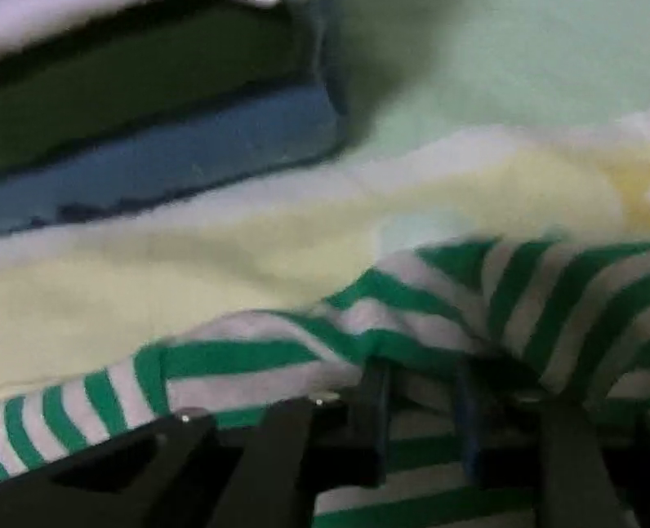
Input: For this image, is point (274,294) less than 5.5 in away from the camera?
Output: No
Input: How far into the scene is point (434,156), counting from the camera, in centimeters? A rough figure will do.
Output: 23 cm from the camera.
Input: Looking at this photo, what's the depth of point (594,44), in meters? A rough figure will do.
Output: Around 0.26 m.
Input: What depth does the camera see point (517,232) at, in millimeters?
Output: Maybe 201 mm.
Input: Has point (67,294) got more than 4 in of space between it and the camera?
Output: Yes
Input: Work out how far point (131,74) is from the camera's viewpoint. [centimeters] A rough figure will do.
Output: I'd estimate 18 cm.
